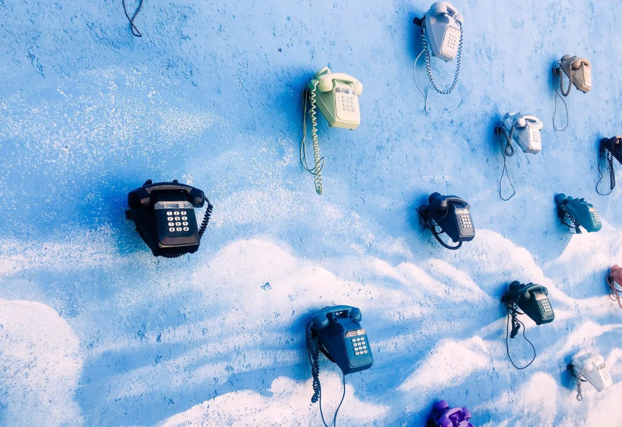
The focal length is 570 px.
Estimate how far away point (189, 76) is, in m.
1.756
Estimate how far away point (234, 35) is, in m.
1.840
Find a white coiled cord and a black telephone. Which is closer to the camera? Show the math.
White coiled cord: pixel (314, 137), depth ~ 192.9 cm
Black telephone: pixel (168, 217), depth ~ 154.1 cm
Comparison: 154.1 < 192.9
Answer: black telephone
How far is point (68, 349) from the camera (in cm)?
152.7
